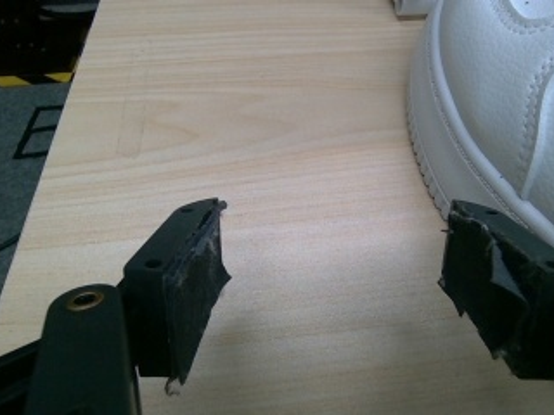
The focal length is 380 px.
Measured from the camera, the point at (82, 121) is 168mm away.
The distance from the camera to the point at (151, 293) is 67mm.
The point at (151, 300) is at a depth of 68mm.
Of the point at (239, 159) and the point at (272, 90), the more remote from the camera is the point at (272, 90).
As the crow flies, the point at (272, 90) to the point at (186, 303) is 127mm.
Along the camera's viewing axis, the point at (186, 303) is 75mm out.
